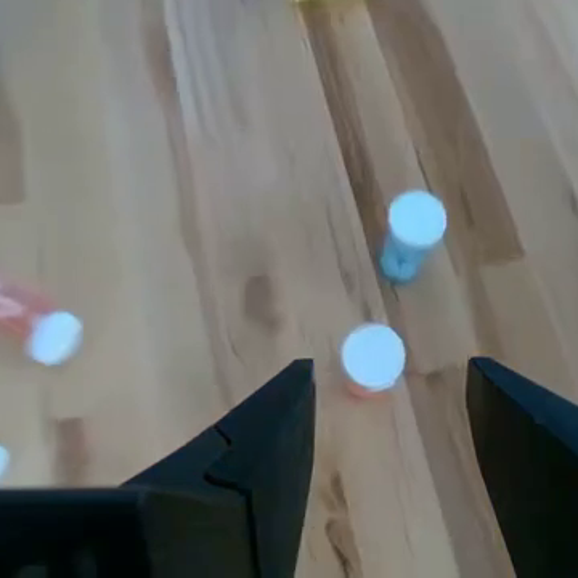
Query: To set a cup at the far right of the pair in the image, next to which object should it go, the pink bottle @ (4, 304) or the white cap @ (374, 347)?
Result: The white cap.
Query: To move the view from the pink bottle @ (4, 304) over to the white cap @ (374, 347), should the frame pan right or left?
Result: Right.
